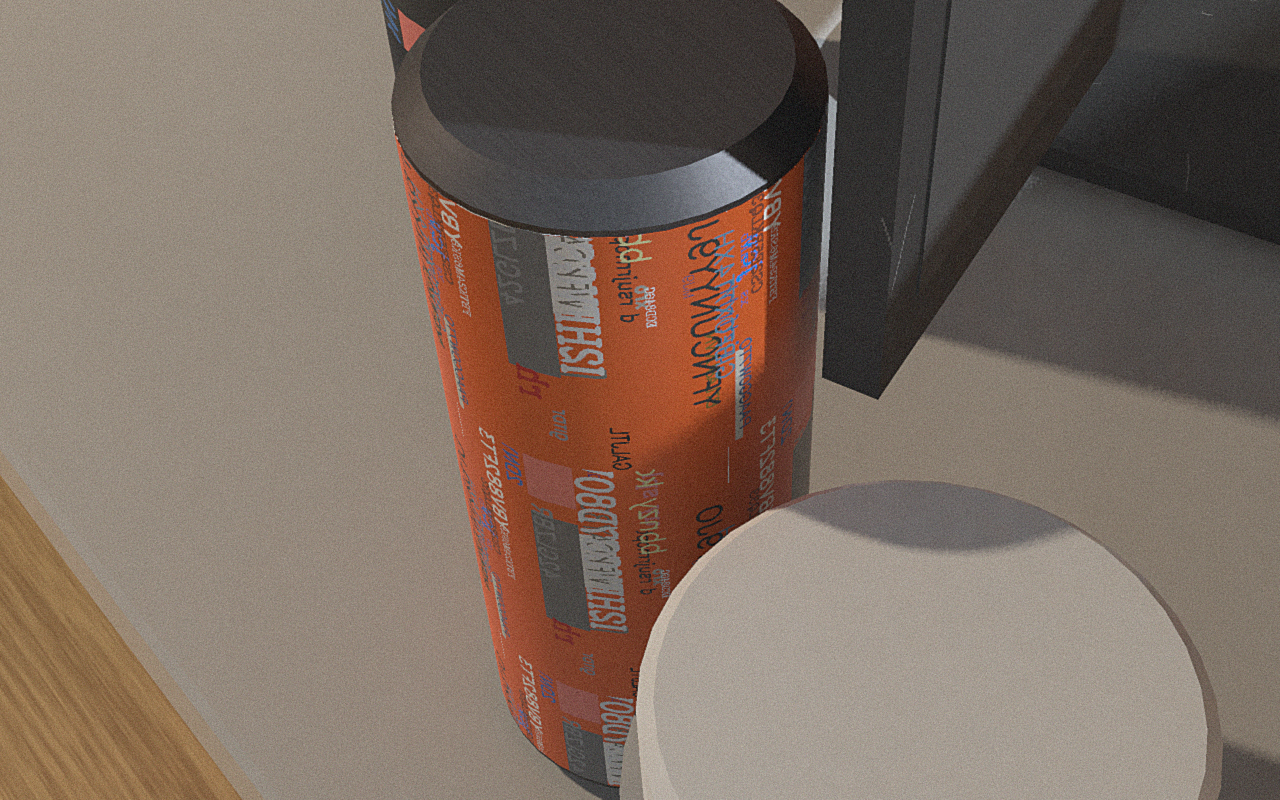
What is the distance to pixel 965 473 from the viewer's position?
0.328 metres

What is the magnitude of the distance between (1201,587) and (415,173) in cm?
18.1

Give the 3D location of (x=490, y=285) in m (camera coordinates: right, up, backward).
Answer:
(-0.018, 0.014, -0.199)

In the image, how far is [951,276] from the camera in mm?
223

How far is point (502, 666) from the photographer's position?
279 millimetres

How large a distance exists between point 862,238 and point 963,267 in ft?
0.118

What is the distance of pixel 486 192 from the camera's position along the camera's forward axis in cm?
19.0

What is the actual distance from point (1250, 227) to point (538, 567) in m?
0.202

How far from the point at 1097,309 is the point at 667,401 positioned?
0.175 meters

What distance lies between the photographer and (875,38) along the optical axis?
175 mm

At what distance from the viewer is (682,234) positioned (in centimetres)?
18.9

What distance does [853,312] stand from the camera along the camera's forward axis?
20.5 cm

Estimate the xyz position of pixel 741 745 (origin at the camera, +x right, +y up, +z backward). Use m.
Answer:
(0.011, -0.037, -0.180)

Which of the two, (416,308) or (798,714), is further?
(416,308)

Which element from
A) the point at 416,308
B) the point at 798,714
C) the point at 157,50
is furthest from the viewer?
the point at 157,50

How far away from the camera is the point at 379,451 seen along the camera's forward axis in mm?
338

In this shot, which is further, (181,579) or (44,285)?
(44,285)
